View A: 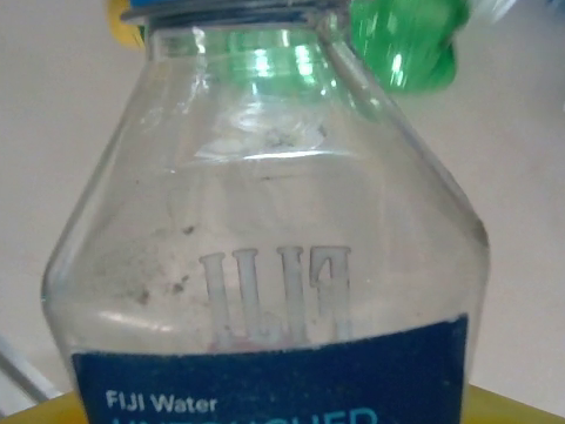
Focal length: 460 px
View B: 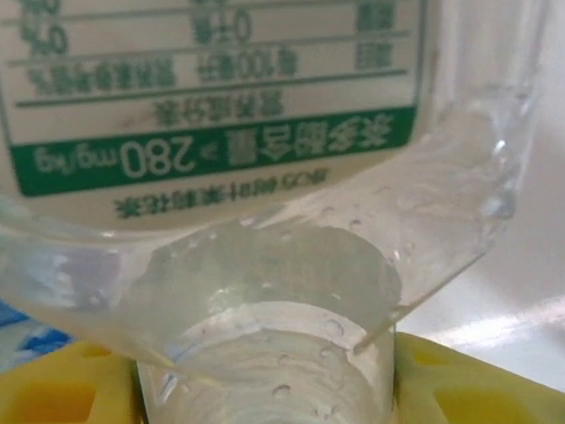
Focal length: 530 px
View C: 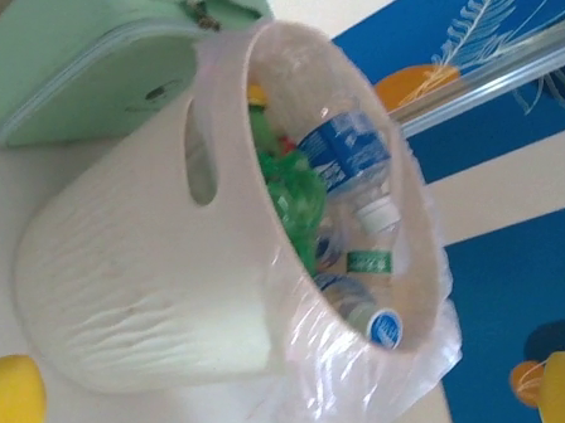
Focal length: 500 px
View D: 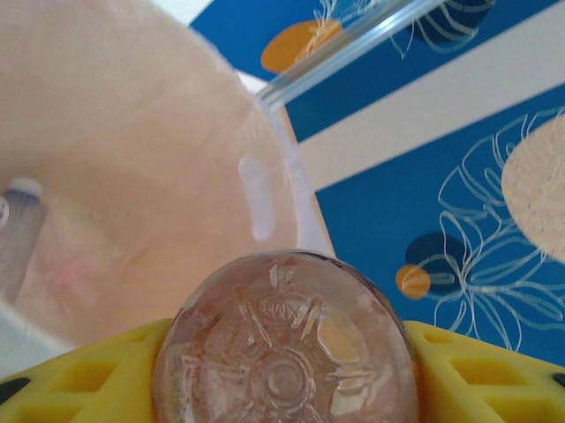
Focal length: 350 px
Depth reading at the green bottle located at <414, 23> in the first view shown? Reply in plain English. The green bottle located at <414, 23> in the first view shown appears at a camera distance of 18.7 cm.
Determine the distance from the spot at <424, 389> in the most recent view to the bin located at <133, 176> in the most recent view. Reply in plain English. From the spot at <424, 389> in the most recent view to the bin located at <133, 176> in the most recent view it is 40.5 cm.
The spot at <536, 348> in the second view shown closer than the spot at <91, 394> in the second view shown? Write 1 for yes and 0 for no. 0
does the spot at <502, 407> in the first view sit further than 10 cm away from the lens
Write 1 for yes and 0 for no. 0
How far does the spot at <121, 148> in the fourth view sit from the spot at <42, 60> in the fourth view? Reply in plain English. The spot at <42, 60> in the fourth view and the spot at <121, 148> in the fourth view are 13.8 cm apart.
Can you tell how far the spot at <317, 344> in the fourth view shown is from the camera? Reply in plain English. The distance from the camera to the spot at <317, 344> in the fourth view shown is 7.1 cm.
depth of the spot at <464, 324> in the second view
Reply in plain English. The range from the camera to the spot at <464, 324> in the second view is 29.0 cm.
